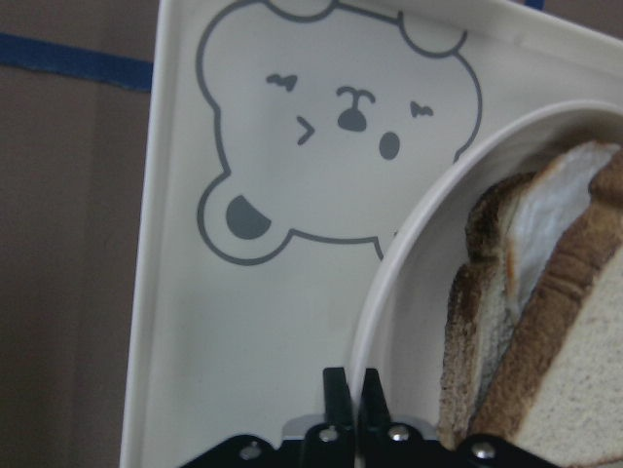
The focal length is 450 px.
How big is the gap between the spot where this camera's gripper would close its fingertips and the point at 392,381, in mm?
26

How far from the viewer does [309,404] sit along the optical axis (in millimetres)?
193

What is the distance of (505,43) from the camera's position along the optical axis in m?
0.19

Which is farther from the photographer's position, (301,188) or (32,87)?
(301,188)

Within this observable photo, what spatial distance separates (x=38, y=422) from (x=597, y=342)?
202 mm

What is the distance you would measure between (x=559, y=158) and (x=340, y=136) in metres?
0.08

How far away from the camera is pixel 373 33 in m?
0.17

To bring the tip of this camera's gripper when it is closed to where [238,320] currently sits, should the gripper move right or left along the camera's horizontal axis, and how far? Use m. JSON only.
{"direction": "left", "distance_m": 0.042}

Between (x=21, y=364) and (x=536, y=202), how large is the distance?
0.627 feet

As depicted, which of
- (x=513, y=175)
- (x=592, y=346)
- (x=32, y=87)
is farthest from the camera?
(x=513, y=175)

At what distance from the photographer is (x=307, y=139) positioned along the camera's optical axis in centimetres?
17.2

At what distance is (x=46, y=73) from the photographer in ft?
0.47

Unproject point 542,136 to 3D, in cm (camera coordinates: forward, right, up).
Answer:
(18.5, 9.3, 4.0)

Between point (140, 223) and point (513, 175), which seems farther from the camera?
point (513, 175)

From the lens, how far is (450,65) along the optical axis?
18.6cm

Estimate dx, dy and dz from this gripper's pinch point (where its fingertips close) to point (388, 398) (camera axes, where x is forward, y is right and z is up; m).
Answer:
(0.020, 0.017, -0.008)

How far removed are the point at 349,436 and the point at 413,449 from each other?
1.6cm

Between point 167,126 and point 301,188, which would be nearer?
point 167,126

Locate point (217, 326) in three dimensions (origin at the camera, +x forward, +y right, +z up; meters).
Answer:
(0.173, -0.038, -0.036)

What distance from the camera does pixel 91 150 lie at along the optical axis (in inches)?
5.89

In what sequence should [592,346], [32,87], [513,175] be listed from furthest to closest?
1. [513,175]
2. [592,346]
3. [32,87]

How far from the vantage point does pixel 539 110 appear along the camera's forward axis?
0.18 meters

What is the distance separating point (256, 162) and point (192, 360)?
0.08 meters

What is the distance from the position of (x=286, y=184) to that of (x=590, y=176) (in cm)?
11.1

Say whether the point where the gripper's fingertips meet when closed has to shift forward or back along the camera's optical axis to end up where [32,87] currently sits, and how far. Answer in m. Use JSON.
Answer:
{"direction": "back", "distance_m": 0.019}

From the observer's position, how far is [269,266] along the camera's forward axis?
0.577ft

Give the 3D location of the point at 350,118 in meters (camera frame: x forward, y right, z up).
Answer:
(0.177, 0.014, 0.045)
